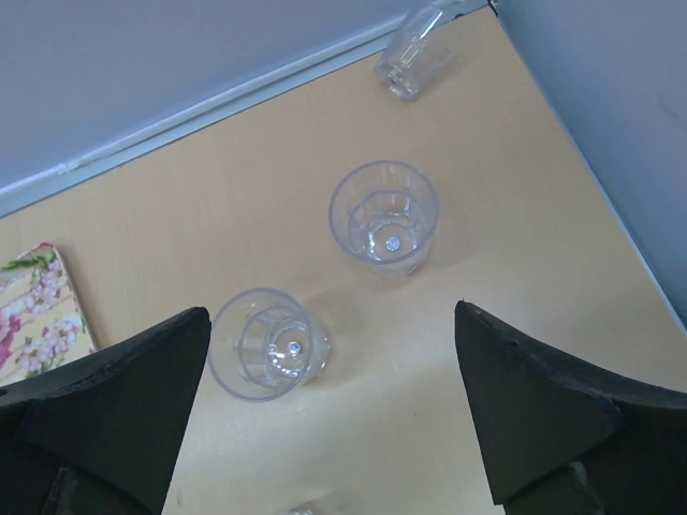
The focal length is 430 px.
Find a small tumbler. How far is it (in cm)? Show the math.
Position in the image: (384, 204)
Edges: (357, 258), (415, 169)
Size in the image = sqrt((415 - 357)^2 + (258 - 169)^2) = 106 px
True size ≈ 10.3 cm
Depth = focal length * true size / size in the image = 430 * 10.3 / 106 = 41.8 cm
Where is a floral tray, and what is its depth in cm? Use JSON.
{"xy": [44, 329], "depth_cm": 45.4}
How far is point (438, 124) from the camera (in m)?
0.433
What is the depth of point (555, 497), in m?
0.079
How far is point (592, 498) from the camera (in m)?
0.070
